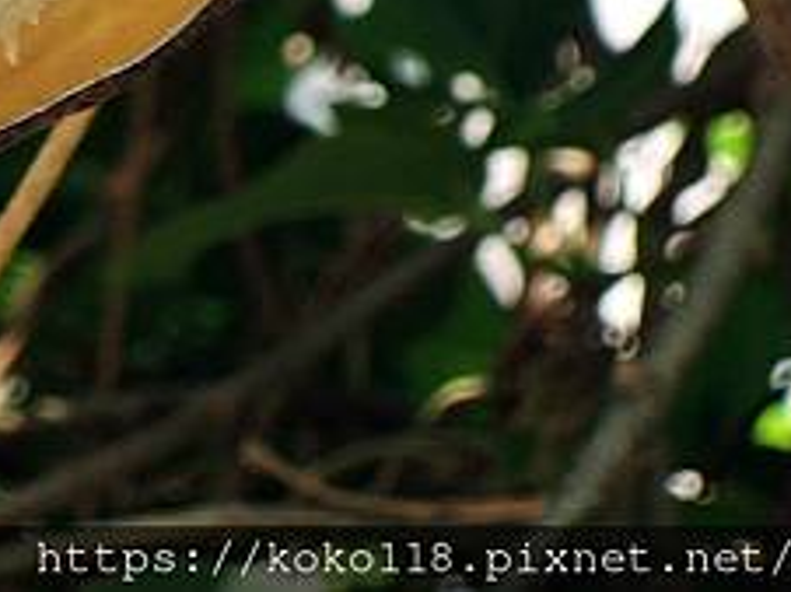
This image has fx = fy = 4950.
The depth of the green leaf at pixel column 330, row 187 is 32.9 in.
